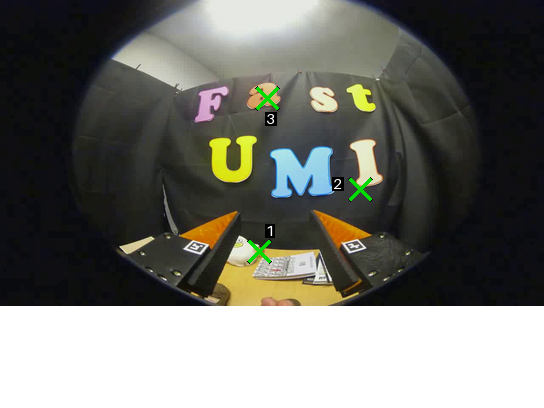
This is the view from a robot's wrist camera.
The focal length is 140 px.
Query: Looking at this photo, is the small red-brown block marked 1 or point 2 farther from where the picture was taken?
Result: point 2
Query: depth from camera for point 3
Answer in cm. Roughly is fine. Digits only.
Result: 88
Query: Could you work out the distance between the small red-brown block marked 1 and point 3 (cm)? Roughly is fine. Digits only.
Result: 105
